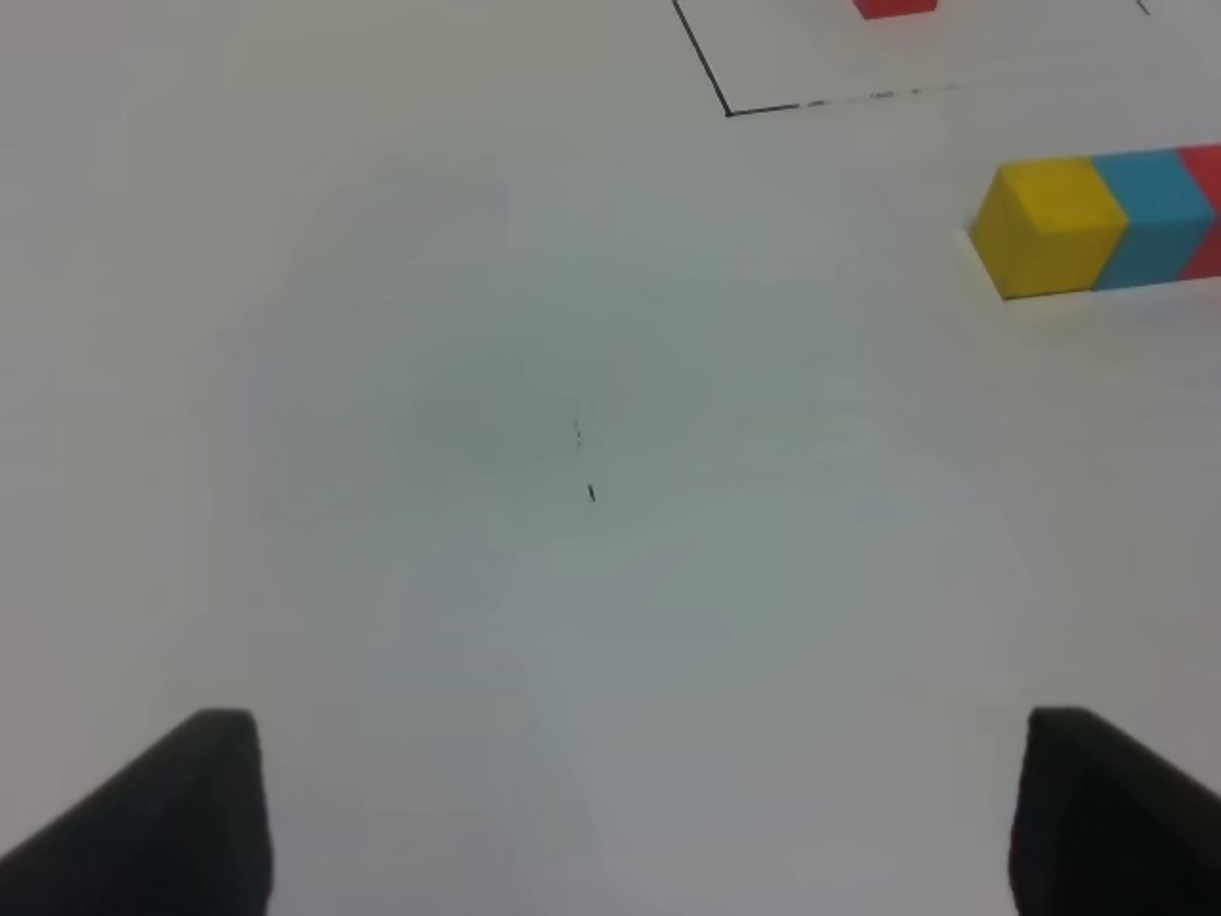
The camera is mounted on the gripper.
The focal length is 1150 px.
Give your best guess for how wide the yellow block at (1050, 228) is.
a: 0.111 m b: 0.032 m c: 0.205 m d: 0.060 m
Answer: d
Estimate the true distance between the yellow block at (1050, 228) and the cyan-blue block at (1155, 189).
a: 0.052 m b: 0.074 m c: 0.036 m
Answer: a
